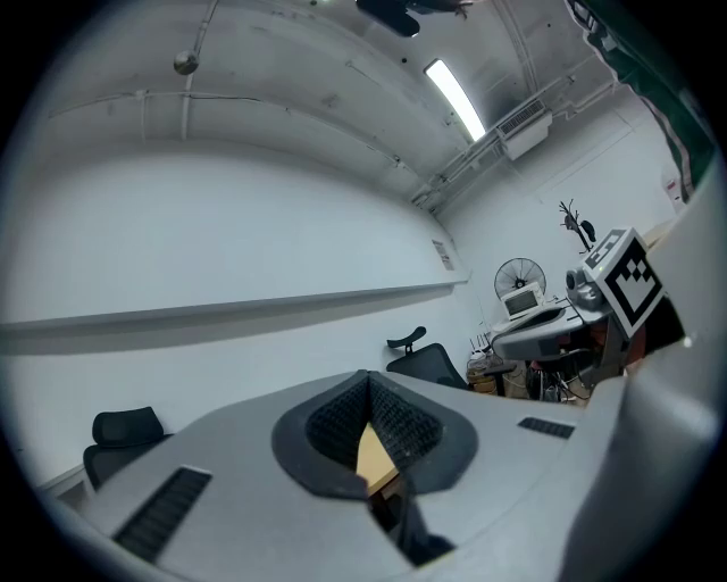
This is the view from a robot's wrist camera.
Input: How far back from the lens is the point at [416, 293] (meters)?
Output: I'd say 1.87 metres.
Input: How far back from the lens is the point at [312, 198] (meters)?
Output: I'd say 1.32 metres.
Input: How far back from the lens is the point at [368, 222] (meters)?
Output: I'd say 1.64 metres.
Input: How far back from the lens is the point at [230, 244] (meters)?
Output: I'd say 0.77 metres.
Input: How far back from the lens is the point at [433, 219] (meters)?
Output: I'd say 3.04 metres.
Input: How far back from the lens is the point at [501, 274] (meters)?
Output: I'd say 2.17 metres.
